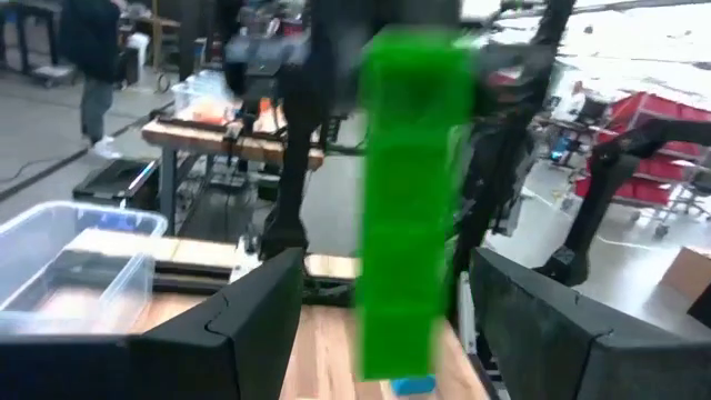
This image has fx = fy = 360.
In terms of distance to the camera, which is greater: point (618,90) or point (231,218)?
=> point (618,90)
Point (208,79) farther than point (192,125) by? (Unit: m)
=> 0.47 m
Please tell me the depth of point (37,201) as seen from the camera. (Unit: m)
=> 2.32 m
i need the depth for point (174,148)
(Unit: m)
=> 1.56 m
